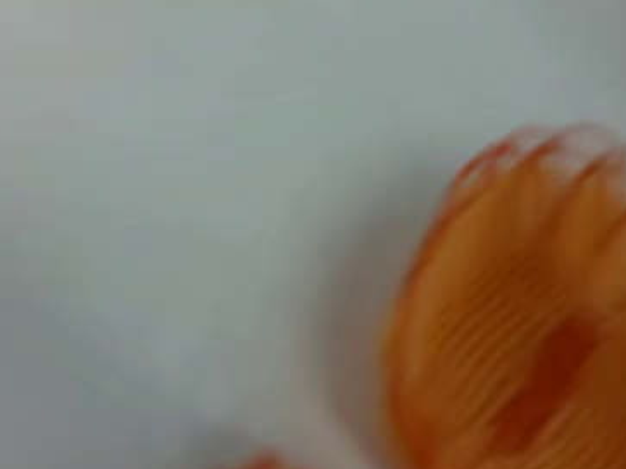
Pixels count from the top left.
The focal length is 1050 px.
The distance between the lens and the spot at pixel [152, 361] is 293 mm.
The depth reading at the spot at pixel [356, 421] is 315 mm.
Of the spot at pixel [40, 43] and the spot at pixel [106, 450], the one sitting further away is the spot at pixel [40, 43].
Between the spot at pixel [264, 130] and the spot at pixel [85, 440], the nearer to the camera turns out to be the spot at pixel [85, 440].
